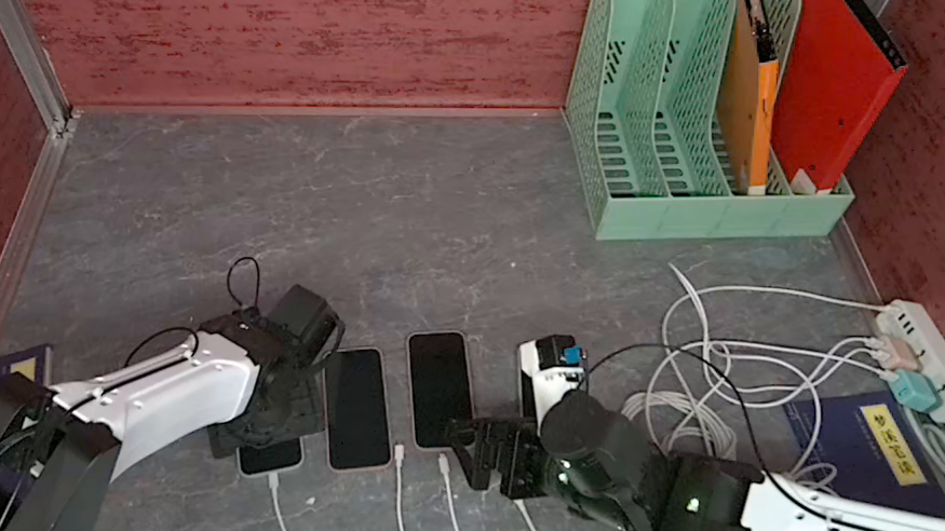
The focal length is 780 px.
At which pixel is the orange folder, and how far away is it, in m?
(751, 137), 0.953 m
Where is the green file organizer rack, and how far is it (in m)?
(635, 95), 1.181 m
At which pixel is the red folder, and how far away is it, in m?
(820, 120), 0.950 m
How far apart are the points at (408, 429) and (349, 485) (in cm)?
9.0
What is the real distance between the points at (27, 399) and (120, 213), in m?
0.657
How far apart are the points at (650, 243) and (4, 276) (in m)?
0.903
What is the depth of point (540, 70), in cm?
121.3
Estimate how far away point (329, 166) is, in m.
1.166
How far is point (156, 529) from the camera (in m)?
0.837
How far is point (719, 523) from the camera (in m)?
0.569
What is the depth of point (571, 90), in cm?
120.4
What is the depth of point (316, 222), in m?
1.101
